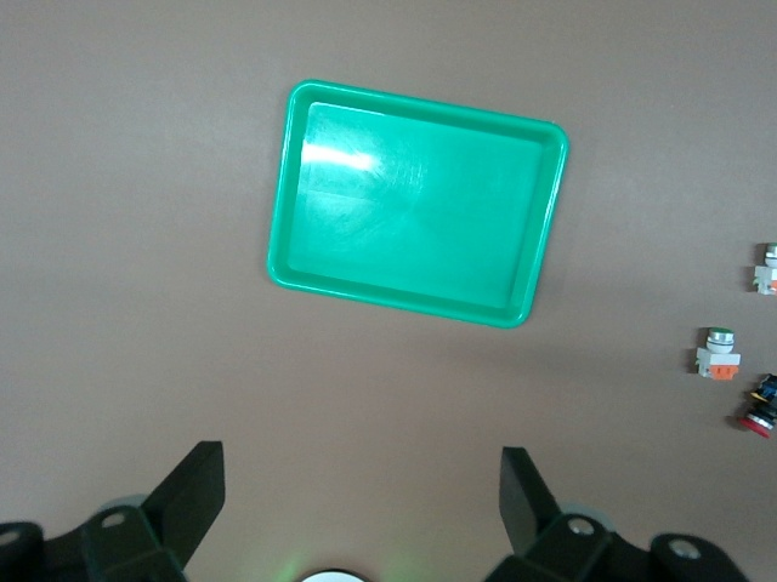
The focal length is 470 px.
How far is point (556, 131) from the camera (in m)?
0.55
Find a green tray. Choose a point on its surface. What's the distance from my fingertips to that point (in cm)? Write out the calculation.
Where the fingertips would meet: at (362, 473), depth ≈ 16.4 cm
Green tray: at (414, 203), depth ≈ 59.5 cm
Ahead = object depth − fingertip depth = 59.5 − 16.4 = 43.1 cm
Right of the fingertips ≈ 3.8 cm
Down from the fingertips ≈ -18.0 cm
Straight-line distance = √(ahead² + right² + down²) = √(43.1² + 3.8² + (-18.0)²) = 46.9 cm
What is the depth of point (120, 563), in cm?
8.5
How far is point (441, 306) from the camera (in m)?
0.60
